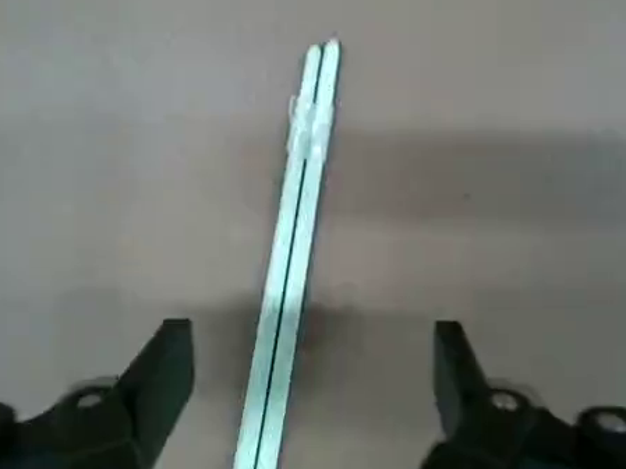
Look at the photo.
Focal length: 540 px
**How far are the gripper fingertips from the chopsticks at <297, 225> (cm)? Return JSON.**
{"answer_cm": 4.5}

